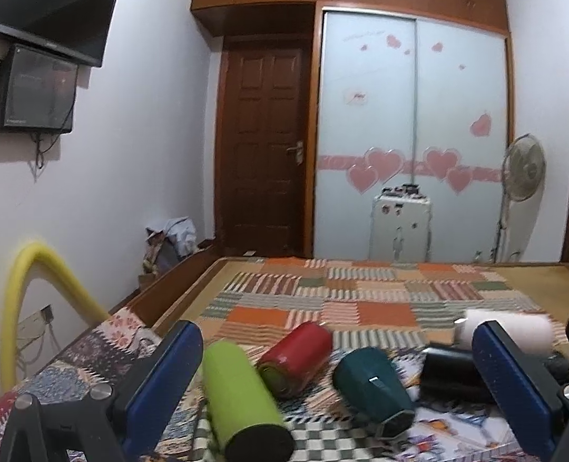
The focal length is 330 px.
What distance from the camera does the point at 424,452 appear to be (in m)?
0.237

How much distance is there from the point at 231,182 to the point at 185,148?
0.611 meters

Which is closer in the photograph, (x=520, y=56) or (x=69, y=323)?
(x=69, y=323)

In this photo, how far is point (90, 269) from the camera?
54.31 inches

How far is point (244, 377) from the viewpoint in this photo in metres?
0.303

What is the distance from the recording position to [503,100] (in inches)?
75.95

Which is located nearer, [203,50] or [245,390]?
[245,390]

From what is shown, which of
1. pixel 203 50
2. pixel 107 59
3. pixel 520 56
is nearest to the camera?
pixel 107 59

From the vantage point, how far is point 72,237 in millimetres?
1246

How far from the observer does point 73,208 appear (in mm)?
1246

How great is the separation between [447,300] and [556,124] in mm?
1490

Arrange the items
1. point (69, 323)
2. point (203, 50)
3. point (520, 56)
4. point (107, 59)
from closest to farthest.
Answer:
point (69, 323) < point (107, 59) < point (520, 56) < point (203, 50)

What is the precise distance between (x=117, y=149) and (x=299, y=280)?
1.206 m

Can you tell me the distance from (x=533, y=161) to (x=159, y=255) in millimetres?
2395

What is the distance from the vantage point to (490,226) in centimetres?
213.5

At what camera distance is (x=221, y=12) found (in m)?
2.181

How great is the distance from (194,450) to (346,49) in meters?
2.424

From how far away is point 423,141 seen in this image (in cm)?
210.6

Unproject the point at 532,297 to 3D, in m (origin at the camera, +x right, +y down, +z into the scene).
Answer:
(0.950, 0.265, 0.970)

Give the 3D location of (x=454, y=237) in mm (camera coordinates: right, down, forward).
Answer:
(1272, 46, 2195)

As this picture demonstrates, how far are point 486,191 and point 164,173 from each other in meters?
2.384

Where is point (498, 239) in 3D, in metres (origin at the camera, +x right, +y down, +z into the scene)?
(1.551, 0.065, 2.000)

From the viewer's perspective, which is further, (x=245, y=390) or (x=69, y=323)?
(x=69, y=323)
